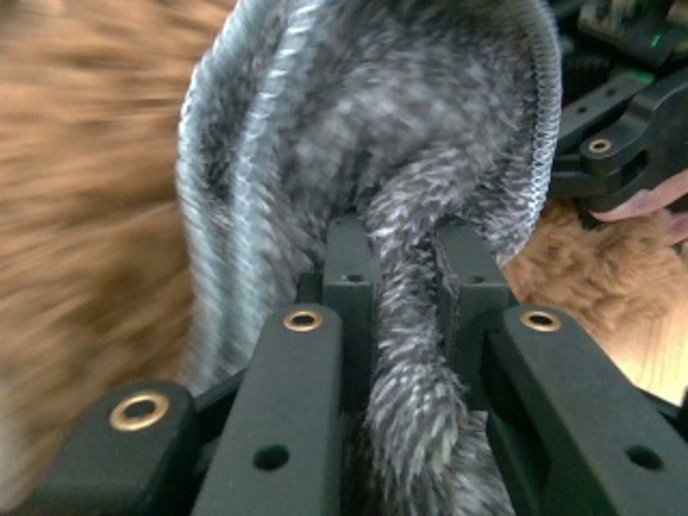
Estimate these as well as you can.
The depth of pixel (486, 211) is 113 mm.
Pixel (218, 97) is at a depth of 100 mm.
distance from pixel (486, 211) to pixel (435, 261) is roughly 28 mm
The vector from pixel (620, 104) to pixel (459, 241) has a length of 82 mm.
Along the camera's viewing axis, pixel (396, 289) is 93 mm out.
